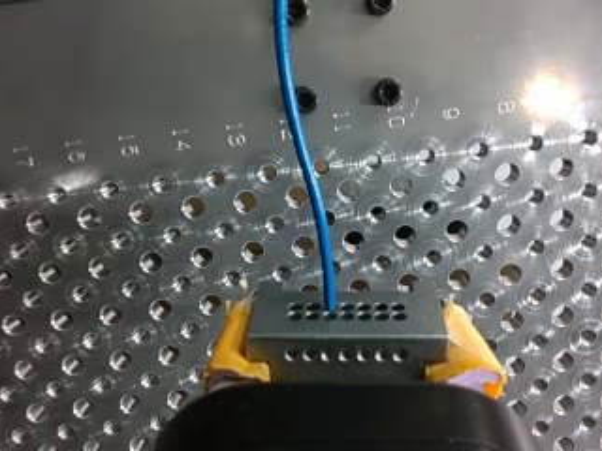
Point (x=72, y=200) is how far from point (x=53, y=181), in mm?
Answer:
9
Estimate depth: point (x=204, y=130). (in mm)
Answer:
214
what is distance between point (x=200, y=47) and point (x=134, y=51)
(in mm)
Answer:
24
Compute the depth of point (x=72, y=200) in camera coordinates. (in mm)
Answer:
223
